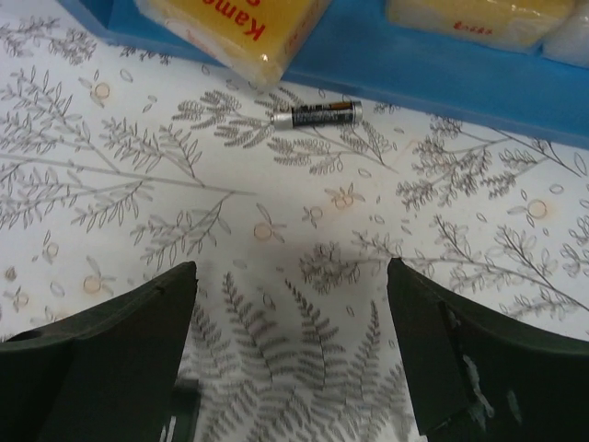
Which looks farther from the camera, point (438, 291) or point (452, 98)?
point (452, 98)

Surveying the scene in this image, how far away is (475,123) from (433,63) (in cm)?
3.6

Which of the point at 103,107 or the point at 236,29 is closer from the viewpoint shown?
the point at 236,29

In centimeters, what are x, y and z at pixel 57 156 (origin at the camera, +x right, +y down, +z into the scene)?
(-11.8, -3.4, 17.8)

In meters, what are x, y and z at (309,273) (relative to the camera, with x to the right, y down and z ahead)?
(0.007, 0.023, 0.175)

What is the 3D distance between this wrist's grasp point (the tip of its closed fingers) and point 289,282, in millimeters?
27

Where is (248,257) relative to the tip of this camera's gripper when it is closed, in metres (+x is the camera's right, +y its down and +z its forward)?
(-0.021, -0.003, 0.026)

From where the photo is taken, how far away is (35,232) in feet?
0.582

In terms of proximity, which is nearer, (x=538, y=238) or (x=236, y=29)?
(x=236, y=29)

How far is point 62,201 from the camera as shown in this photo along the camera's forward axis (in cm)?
17.8

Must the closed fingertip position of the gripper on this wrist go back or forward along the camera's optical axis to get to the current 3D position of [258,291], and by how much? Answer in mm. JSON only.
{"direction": "forward", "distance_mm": 26}

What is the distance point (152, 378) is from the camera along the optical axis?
10.3 centimetres

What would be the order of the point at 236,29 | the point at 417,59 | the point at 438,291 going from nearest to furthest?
the point at 438,291 < the point at 236,29 < the point at 417,59

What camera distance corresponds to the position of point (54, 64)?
18.0cm

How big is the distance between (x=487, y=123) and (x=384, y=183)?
0.057 metres

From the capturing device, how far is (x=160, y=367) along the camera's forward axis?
109 mm

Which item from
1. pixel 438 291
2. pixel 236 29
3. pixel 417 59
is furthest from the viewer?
pixel 417 59

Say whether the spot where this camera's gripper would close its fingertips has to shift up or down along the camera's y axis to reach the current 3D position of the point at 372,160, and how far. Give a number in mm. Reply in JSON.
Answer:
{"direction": "up", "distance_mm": 50}

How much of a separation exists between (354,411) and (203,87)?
0.572 feet

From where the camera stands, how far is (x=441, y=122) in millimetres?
176

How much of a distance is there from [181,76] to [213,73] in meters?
0.016

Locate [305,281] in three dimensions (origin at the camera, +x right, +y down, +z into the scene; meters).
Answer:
(0.005, 0.027, 0.175)

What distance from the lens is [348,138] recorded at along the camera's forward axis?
177 mm

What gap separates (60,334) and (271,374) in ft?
0.382

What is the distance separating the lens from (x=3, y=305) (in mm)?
176

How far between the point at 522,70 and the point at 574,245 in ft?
0.287

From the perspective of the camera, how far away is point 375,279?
0.175 metres
